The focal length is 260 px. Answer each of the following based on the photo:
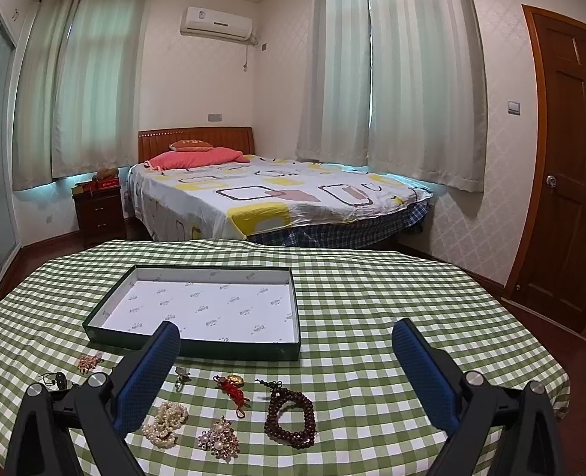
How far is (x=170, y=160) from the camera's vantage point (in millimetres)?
2059

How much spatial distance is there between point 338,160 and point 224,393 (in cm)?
202.7

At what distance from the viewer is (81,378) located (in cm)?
22.9

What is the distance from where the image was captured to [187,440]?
195mm

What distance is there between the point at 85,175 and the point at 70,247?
695 mm

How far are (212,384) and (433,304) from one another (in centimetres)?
41.8

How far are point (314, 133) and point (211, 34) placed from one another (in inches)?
69.60

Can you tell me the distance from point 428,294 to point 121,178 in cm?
261.6

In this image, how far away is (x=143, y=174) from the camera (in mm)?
1786

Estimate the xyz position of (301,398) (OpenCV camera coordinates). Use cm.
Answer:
(1.1, 18.0, 25.6)

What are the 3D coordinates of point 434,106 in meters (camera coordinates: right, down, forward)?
(0.914, -0.858, 1.364)

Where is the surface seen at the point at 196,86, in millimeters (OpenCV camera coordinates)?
(-1042, -1694, 2417)

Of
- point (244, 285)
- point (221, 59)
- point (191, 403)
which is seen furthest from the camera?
point (221, 59)

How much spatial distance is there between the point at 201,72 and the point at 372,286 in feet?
9.66

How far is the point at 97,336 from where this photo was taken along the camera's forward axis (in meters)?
0.29

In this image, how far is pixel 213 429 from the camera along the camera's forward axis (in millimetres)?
212

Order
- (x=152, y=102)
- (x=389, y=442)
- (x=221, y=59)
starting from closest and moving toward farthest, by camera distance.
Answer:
(x=389, y=442)
(x=152, y=102)
(x=221, y=59)

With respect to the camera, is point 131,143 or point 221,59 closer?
point 131,143

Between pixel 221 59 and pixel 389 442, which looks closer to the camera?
pixel 389 442

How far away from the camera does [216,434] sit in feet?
0.68

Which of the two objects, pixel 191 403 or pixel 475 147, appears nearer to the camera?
pixel 191 403

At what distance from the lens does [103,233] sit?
1.88 metres

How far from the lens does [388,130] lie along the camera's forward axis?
1.68 metres
